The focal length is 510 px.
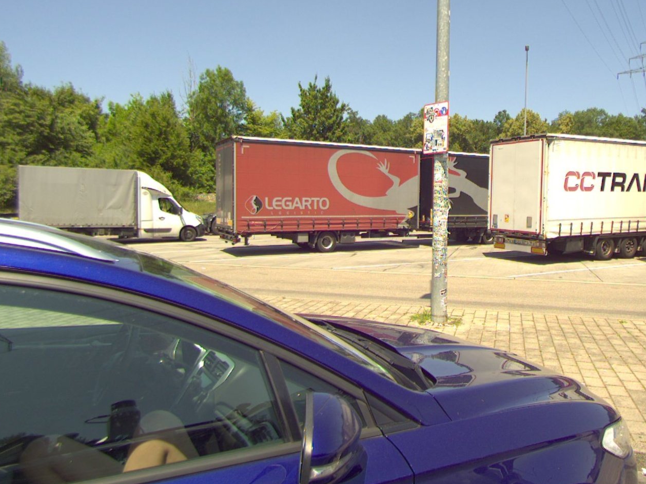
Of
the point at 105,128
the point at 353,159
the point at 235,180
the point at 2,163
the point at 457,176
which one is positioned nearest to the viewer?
the point at 235,180

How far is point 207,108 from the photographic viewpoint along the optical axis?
4084 centimetres

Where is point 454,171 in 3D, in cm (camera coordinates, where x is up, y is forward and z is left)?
(298, 2166, -582)

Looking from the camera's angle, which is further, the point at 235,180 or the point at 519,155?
the point at 235,180

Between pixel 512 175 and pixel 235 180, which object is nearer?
pixel 512 175

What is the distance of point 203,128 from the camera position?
41.4 meters

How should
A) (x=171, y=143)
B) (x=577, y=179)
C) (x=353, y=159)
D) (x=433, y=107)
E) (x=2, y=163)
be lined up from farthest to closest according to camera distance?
(x=171, y=143) > (x=2, y=163) > (x=353, y=159) > (x=577, y=179) > (x=433, y=107)

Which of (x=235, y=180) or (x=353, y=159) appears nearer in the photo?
(x=235, y=180)

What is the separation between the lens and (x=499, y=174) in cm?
1674

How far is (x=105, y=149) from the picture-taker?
40.6 metres

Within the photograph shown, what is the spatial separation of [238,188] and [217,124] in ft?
82.1

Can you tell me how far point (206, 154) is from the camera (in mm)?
41486

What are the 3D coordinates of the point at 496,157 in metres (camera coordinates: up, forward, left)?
(2.80, 16.86, -5.99)

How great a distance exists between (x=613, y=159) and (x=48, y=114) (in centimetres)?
3659

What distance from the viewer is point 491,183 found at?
1712 centimetres

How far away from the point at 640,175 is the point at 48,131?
124ft

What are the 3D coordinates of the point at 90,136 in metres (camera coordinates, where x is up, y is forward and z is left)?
(8.77, 45.39, 19.83)

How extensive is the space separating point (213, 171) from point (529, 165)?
11.5m

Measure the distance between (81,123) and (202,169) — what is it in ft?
32.6

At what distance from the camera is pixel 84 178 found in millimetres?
22253

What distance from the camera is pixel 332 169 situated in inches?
752

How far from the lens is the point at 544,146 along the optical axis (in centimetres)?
1504

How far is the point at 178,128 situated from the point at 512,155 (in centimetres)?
3409
